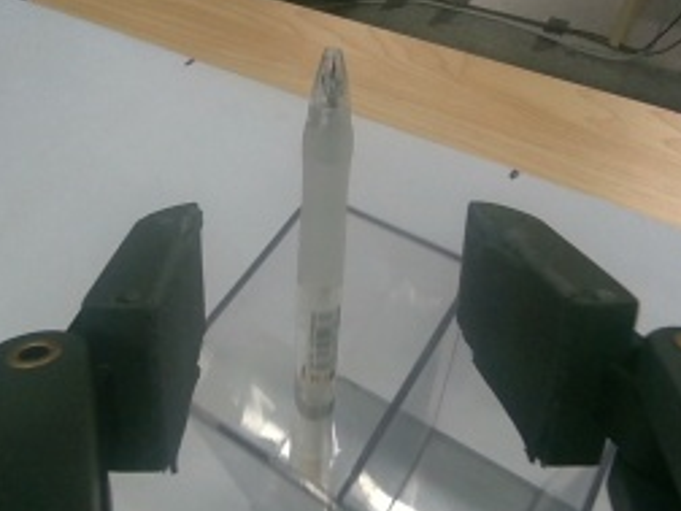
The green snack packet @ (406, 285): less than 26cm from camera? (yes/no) Not in frame
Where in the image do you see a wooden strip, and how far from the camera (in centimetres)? (555, 133), 33.1cm
